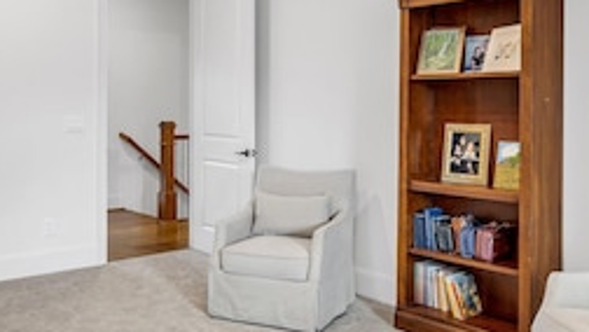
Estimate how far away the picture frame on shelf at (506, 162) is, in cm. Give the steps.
Endpoints: (508, 140), (506, 190)
Actual span ≈ 24.6 cm
Span in the image = √((508 - 506)² + (190 - 140)²) = 50 px
Focal length ≈ 690 px
Distance = focal length × actual span / span in the image = 690 × 24.6 / 50 = 339.5 cm
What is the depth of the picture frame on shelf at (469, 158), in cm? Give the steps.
Endpoints: (465, 123), (465, 185)
Actual span ≈ 32.2 cm
Span in the image = 185 - 123 = 62 px
Distance = focal length × actual span / span in the image = 690 × 32.2 / 62 = 358.4 cm
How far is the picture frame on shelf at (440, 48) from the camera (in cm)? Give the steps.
Endpoints: (418, 51), (463, 51)
Actual span ≈ 23.8 cm
Span in the image = 463 - 418 = 45 px
Distance = focal length × actual span / span in the image = 690 × 23.8 / 45 = 364.9 cm
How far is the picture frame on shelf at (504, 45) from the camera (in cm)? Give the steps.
Endpoints: (501, 26), (501, 73)
Actual span ≈ 22.9 cm
Span in the image = 73 - 26 = 47 px
Distance = focal length × actual span / span in the image = 690 × 22.9 / 47 = 336.2 cm
